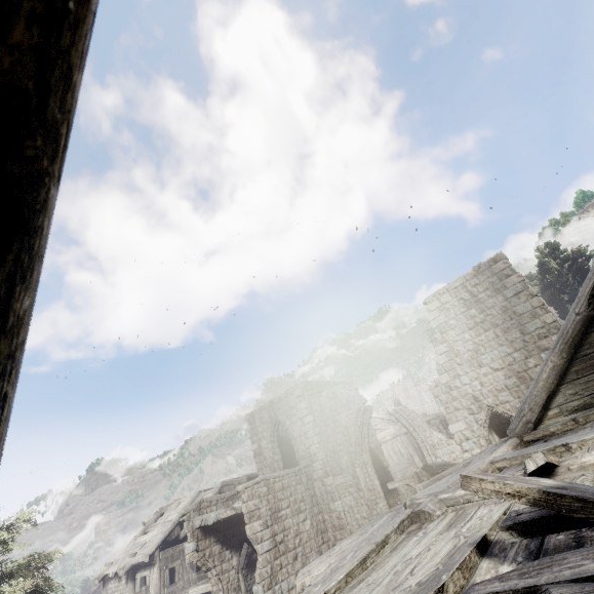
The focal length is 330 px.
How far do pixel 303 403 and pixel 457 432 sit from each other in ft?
29.0

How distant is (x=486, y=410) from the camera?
13881 mm

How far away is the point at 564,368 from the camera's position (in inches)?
267

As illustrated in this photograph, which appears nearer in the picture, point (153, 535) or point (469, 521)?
point (469, 521)

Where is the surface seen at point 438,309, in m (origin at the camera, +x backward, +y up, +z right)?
(-16.11, -0.64, 7.11)

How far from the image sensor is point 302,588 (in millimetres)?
5208

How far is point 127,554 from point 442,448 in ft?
78.5

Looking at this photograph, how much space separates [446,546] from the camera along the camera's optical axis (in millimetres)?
2678

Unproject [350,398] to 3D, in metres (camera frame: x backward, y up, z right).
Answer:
(-18.41, -5.75, 3.06)

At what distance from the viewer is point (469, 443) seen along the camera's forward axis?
46.3 ft

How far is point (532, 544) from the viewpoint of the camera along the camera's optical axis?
223 cm

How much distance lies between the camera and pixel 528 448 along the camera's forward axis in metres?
5.27

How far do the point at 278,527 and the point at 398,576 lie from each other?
51.9ft

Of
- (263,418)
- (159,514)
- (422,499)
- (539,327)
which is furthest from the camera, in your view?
(159,514)

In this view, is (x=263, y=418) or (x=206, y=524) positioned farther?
(x=263, y=418)

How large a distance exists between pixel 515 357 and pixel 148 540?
2760cm

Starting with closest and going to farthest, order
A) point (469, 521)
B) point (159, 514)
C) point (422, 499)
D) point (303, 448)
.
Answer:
point (469, 521) → point (422, 499) → point (303, 448) → point (159, 514)

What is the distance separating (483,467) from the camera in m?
5.19

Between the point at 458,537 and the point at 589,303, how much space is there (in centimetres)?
630

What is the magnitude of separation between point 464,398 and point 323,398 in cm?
802

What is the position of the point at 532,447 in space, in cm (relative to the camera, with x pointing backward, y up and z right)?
(-523, -247, 387)

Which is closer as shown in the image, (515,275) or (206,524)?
(515,275)

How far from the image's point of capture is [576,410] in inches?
263
